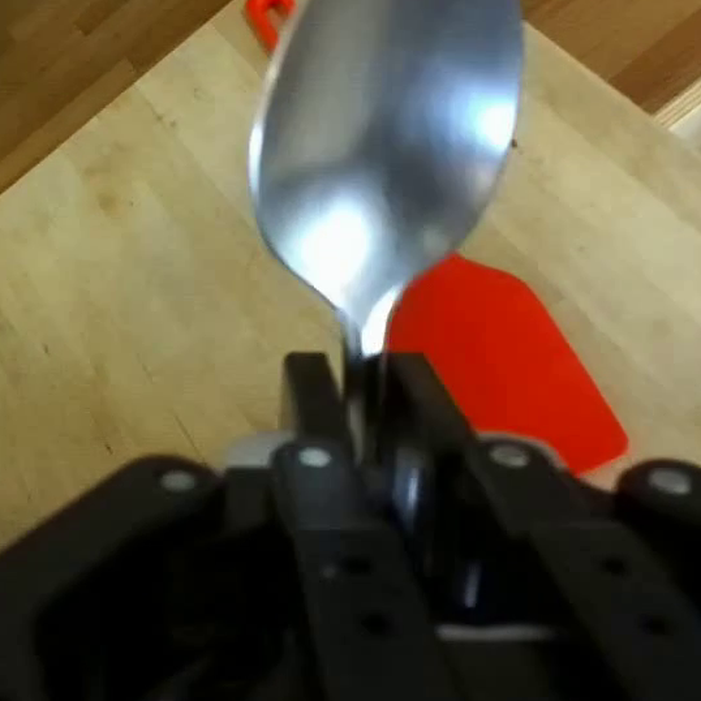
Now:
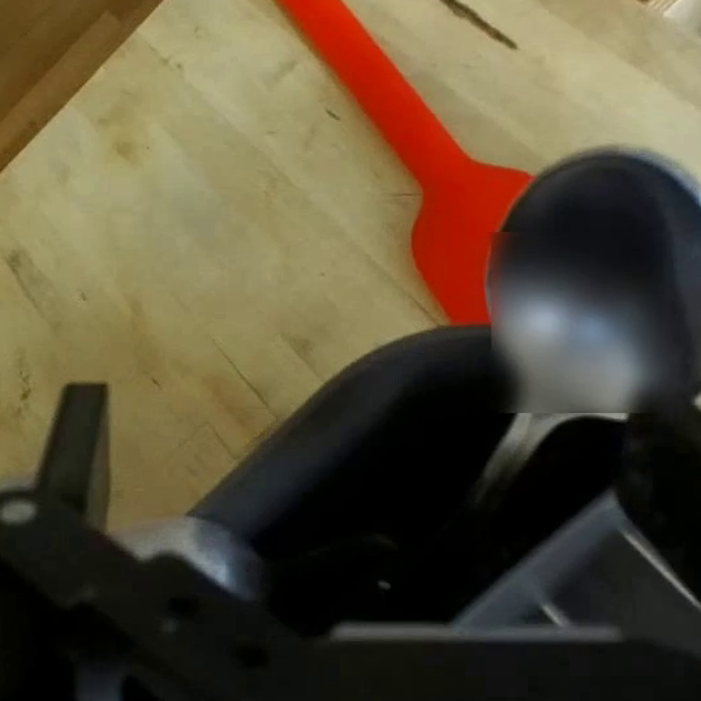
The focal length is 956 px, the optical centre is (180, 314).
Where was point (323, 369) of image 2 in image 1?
hidden
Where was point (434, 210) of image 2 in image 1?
[413, 303]
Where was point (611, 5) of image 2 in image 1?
[618, 114]
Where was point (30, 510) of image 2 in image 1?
on the gripper
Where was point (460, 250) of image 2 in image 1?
[438, 349]
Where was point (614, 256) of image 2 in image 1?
moved
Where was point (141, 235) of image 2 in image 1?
[113, 292]
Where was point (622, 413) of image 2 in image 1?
moved
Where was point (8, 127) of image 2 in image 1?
[13, 161]
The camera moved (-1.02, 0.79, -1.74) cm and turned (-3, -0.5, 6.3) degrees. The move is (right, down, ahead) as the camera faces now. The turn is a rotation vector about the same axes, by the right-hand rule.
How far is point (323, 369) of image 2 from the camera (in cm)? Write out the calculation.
Match in image 1: hidden, so can't triangulate
Depth ≈ 37.5 cm
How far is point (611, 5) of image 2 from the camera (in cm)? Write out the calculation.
Match in image 1: (618, 114)
Lens distortion: small
Corrected for the turn = (618, 114) rotated by (3, 0.5, -6.3) degrees = (606, 12)
Disparity in y = 12 − 5 = 7 px, too small to triangulate
Depth ≈ 36.3 cm
